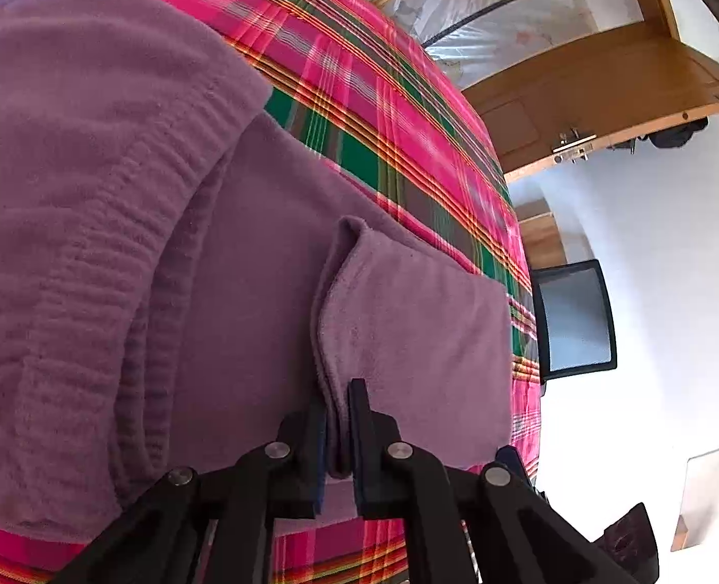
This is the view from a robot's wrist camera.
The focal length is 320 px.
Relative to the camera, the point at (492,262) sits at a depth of 35.0 cm.
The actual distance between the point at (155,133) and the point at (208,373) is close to 7.9 cm.
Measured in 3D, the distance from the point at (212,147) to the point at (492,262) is 33.4 cm.
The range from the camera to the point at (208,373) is 9.4 cm.
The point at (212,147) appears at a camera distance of 8.5 cm.
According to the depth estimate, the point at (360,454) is 8.1 cm from the camera.
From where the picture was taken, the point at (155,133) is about 7.1 cm away.
